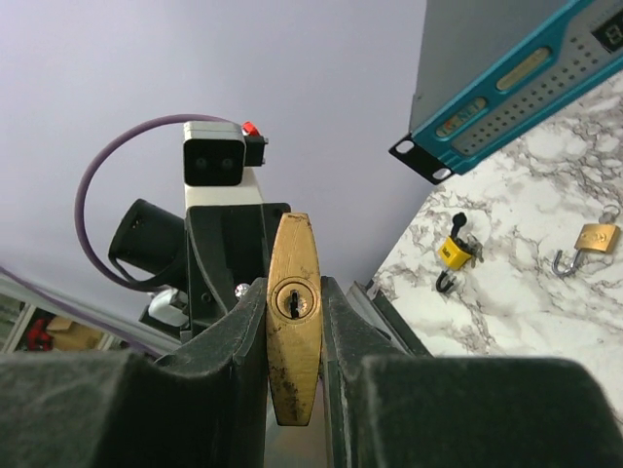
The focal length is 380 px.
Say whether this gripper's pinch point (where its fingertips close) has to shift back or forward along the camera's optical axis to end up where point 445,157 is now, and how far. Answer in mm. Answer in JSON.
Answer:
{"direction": "forward", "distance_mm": 75}

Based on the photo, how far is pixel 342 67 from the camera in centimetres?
71.5

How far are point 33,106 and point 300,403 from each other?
2.451ft

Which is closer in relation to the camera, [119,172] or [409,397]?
[409,397]

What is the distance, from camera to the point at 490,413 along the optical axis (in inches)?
1.23

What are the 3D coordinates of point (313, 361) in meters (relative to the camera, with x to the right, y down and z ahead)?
(0.000, 0.038, 0.117)

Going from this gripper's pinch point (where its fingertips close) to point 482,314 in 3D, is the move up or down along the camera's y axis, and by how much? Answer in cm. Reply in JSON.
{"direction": "down", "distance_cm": 8.6}

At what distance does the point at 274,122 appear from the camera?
72.0 cm

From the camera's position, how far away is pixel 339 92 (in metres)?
0.727

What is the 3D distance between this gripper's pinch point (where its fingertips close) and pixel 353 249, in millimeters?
682

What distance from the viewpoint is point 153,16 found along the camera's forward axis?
636mm

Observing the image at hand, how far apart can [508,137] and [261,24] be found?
59.7cm

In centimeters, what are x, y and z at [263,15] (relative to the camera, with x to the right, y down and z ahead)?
(-8.9, -38.7, 66.6)

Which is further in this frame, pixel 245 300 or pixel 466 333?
pixel 466 333

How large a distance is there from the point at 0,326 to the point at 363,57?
254.5 centimetres

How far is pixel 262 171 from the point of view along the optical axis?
2.433 ft

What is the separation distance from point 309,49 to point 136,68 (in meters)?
0.304

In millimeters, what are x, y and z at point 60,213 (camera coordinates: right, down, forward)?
(-461, -42, 689)

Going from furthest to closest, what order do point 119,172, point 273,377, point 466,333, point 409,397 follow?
1. point 119,172
2. point 466,333
3. point 273,377
4. point 409,397

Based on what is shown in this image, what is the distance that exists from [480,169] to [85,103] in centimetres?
69.4

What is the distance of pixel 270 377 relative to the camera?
118 mm

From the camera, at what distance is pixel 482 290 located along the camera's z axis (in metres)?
0.536

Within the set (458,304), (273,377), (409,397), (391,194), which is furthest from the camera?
(391,194)

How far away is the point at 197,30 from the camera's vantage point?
0.653 metres

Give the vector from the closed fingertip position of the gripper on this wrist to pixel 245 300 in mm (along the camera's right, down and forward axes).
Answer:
(-15, 0, -31)

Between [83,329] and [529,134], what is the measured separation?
7.551 feet

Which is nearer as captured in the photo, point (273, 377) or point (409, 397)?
point (409, 397)
